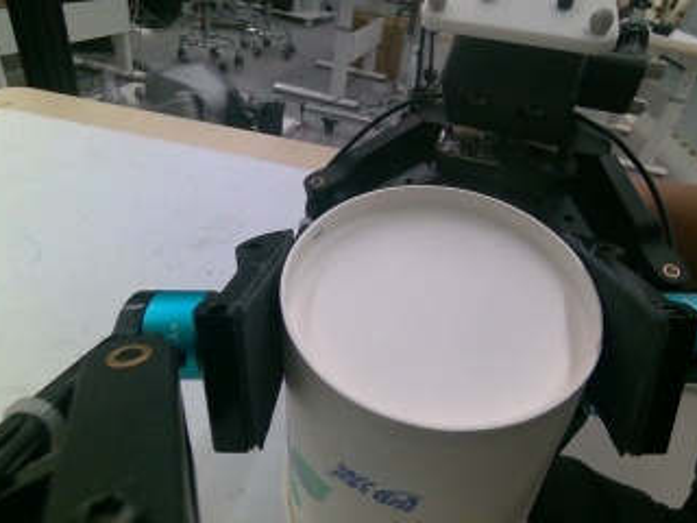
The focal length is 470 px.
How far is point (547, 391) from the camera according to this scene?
0.254ft

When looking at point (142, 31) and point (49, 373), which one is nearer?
point (49, 373)

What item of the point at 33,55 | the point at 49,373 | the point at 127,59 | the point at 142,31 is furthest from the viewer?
the point at 142,31

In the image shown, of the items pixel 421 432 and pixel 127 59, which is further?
pixel 127 59

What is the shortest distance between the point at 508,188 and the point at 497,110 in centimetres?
2.8

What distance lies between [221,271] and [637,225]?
0.877 ft

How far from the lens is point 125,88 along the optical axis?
2220mm

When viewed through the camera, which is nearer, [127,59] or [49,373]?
[49,373]

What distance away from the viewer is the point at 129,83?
7.512 ft

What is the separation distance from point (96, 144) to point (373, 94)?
105.45 inches

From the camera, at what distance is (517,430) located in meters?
0.072

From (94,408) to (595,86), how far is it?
5.97 inches

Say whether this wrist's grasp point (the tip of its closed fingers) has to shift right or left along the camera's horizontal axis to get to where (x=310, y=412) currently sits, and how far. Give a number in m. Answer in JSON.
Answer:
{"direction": "left", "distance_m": 0.024}

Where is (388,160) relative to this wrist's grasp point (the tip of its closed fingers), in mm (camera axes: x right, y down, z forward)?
(-2, -45, 64)

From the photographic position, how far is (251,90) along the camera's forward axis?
2.698m

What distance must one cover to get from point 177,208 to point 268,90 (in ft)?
8.332

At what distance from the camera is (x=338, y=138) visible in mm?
2263

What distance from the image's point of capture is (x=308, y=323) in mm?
87

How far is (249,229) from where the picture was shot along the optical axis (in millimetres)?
387

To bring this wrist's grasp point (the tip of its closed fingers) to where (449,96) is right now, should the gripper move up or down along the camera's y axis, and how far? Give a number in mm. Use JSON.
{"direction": "up", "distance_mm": 61}

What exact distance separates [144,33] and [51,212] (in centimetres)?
341.1

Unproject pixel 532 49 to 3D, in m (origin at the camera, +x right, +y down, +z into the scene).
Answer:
(0.053, -0.061, 0.132)

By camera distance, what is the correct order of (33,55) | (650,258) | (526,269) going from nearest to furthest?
1. (526,269)
2. (650,258)
3. (33,55)

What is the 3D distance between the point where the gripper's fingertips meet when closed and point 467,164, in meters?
0.071

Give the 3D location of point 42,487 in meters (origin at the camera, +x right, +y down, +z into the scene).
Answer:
(-0.038, 0.028, 0.061)

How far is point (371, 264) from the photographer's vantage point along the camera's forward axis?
0.096 m

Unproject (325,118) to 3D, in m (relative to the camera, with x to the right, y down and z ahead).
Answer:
(-0.108, -0.707, 2.356)
